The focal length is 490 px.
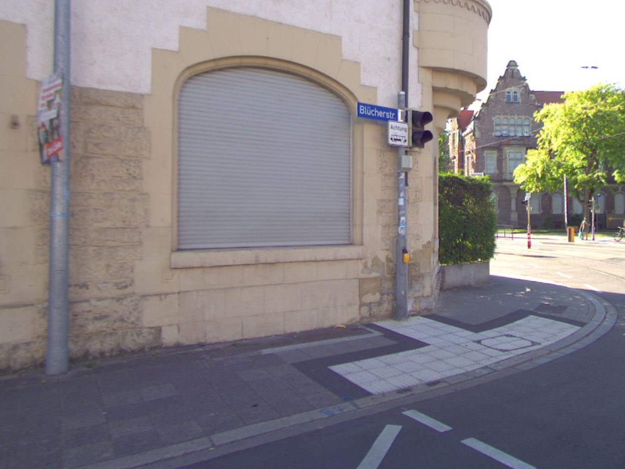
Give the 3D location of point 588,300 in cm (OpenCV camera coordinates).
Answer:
(510, 119, 867)

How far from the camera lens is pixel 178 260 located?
236 inches

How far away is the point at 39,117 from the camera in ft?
17.5

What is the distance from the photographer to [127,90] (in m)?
5.74

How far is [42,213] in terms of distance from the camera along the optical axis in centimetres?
541

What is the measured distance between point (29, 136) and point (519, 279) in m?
10.3

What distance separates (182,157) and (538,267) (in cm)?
1283

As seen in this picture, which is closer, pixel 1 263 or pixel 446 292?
pixel 1 263

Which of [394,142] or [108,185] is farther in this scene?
[394,142]

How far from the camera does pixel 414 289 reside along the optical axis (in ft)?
25.0

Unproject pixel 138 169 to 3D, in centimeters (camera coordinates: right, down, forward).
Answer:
(-195, -72, 581)

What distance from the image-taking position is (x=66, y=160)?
5180mm

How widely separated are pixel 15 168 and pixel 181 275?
1968 mm

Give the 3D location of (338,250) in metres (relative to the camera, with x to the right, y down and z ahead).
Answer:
(0.39, 0.21, 6.98)

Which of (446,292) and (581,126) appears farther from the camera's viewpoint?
(581,126)

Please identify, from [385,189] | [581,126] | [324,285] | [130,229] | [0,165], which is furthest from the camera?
[581,126]

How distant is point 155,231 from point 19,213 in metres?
1.30

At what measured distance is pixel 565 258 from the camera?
1790 centimetres

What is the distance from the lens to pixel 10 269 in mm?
5300

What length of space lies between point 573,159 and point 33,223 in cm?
4830

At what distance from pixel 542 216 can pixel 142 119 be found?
55.7 metres

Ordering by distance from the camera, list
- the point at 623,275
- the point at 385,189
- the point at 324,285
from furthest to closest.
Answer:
the point at 623,275 → the point at 385,189 → the point at 324,285

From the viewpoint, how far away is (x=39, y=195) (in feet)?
17.6
